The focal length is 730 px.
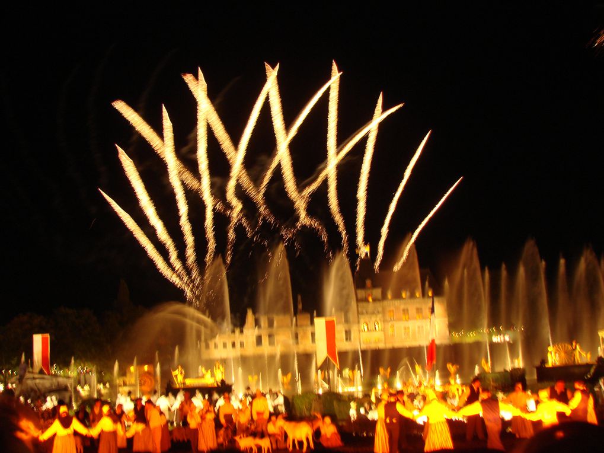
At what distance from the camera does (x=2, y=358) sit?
193 ft

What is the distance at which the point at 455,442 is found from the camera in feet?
48.8

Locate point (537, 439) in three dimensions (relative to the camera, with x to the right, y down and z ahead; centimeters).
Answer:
(94, 84, 290)

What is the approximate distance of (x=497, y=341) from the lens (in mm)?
66618

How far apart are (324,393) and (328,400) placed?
562 mm

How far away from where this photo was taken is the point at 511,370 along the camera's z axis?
3287 cm

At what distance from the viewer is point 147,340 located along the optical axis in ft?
227

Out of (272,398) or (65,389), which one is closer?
(272,398)

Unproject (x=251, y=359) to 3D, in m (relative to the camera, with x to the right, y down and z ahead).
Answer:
(-5.23, 13.82, 76.00)

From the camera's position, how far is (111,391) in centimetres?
5416

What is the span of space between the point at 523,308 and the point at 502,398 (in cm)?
4517

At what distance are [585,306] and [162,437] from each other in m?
44.2

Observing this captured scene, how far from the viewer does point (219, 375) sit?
49.3 metres

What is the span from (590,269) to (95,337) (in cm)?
4121

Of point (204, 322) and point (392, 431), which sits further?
point (204, 322)

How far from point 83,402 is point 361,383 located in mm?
29339

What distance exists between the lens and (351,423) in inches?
723

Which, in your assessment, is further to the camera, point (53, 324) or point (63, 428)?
point (53, 324)

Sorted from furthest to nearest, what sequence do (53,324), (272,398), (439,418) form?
(53,324)
(272,398)
(439,418)

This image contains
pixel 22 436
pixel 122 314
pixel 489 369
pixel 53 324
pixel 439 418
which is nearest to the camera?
pixel 22 436

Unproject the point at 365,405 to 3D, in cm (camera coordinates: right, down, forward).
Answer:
(189, 532, 2178)

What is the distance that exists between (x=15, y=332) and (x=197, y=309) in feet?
64.7

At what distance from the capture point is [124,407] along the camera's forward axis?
24268mm
